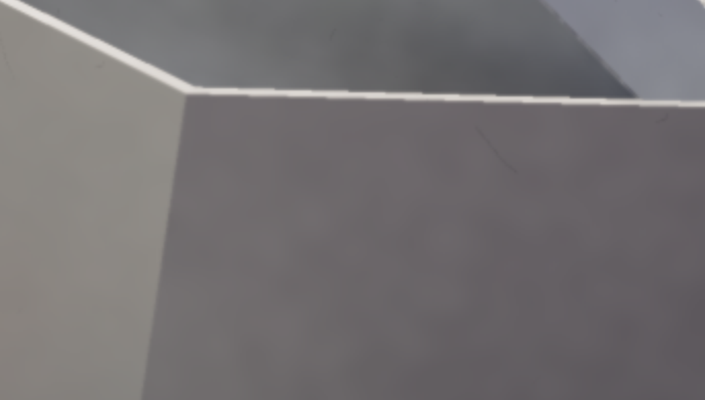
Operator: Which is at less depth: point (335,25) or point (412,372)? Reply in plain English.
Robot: Point (412,372) is nearer the lens.
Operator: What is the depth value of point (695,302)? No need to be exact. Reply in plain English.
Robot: Maybe 58 cm.
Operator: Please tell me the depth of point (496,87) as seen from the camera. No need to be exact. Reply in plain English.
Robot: It's 69 cm away.
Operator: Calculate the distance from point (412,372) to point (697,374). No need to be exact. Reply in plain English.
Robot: I get 9 cm.
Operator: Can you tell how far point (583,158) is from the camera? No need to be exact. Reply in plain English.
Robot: It's 54 cm away.
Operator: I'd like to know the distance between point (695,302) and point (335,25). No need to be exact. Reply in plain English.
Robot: Around 16 cm.
